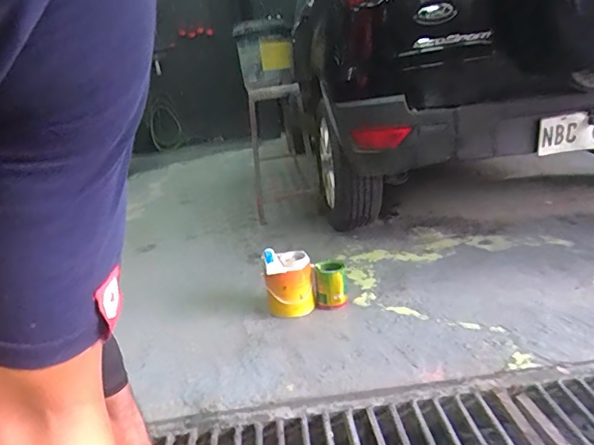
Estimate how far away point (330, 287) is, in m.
1.497
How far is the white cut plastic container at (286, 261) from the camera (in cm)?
151.0
